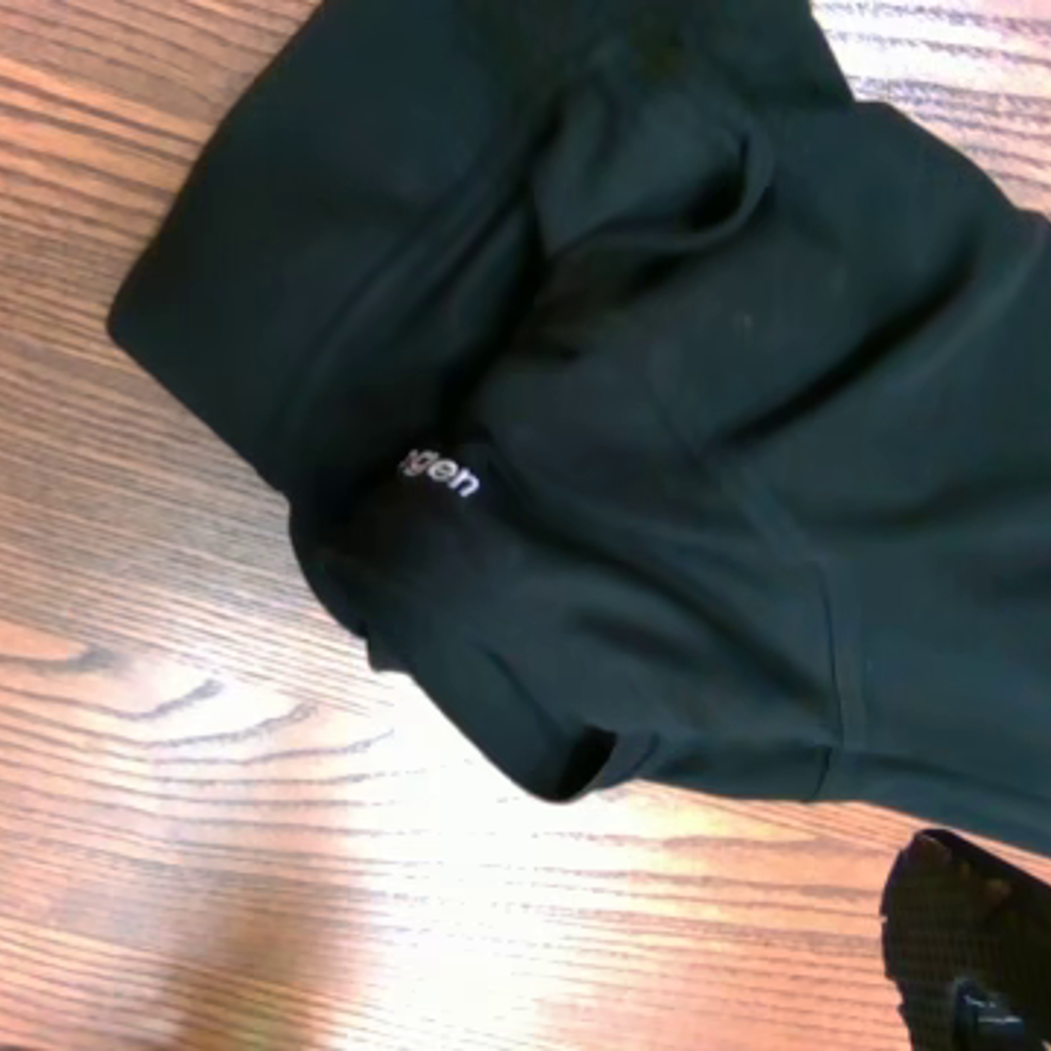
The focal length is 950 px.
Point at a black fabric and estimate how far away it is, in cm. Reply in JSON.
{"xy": [807, 509], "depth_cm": 27.4}
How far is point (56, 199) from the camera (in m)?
0.253
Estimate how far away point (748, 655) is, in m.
0.285
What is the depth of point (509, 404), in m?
0.263
